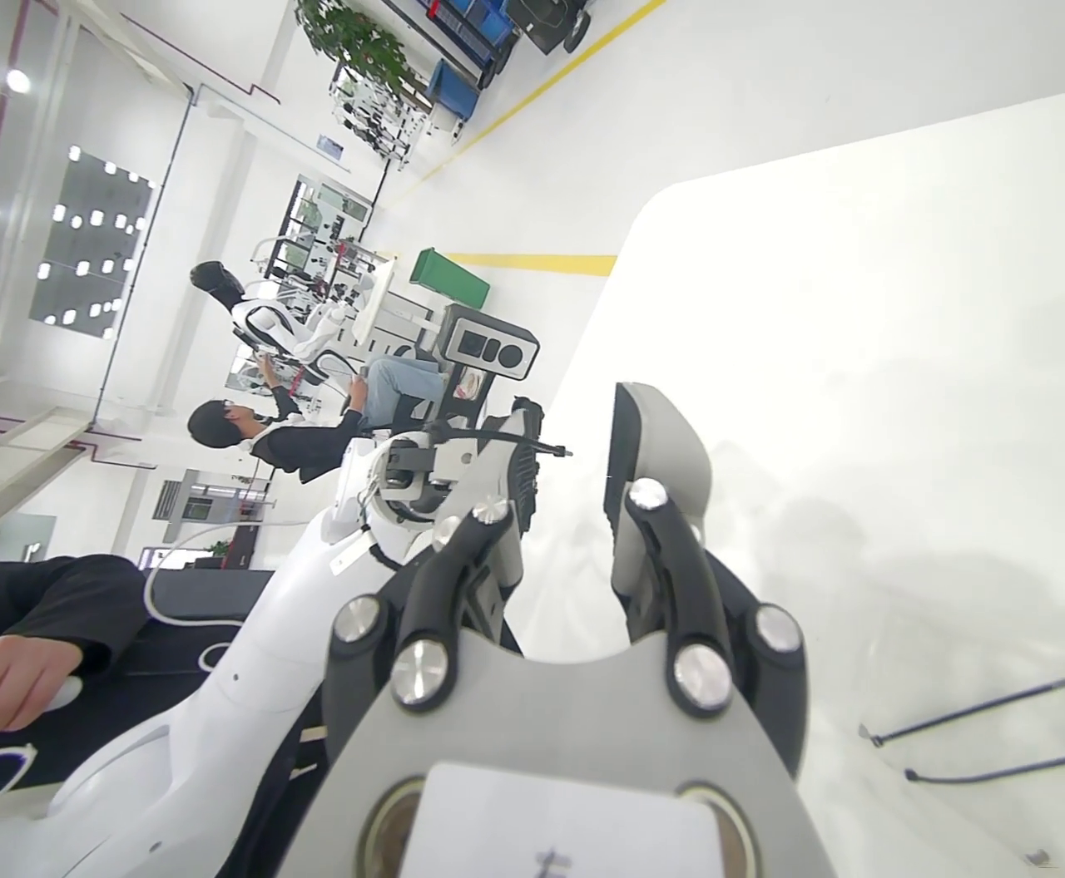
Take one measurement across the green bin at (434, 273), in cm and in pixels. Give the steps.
Real size: about 47.7 cm
Edge pixels: (416, 263), (486, 292)
Size in pixels = sqrt((486 - 416)^2 + (292 - 263)^2) = 76 px
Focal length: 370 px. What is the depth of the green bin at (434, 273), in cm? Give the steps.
Depth = focal length * real size / size in pixels = 370 * 47.7 / 76 = 232.2 cm
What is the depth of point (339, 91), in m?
4.87
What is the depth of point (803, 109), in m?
1.14
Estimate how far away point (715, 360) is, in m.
0.35
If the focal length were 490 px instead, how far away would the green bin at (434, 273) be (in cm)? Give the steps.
Depth = focal length * real size / size in pixels = 490 * 47.7 / 76 = 307.5 cm
